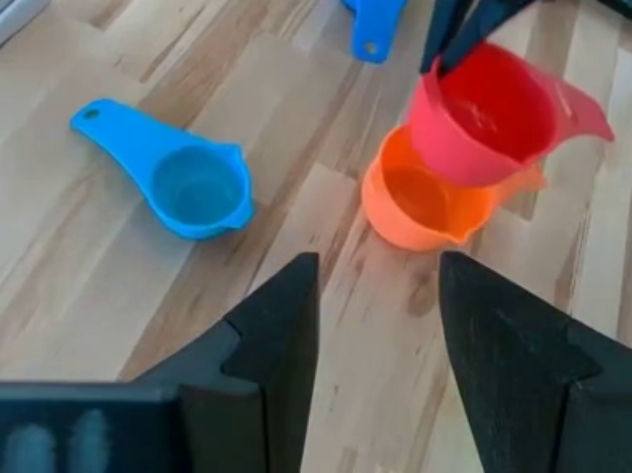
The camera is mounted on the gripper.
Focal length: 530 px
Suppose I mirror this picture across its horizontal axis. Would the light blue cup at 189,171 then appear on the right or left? Left
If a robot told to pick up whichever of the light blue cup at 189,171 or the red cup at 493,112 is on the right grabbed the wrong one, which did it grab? The light blue cup
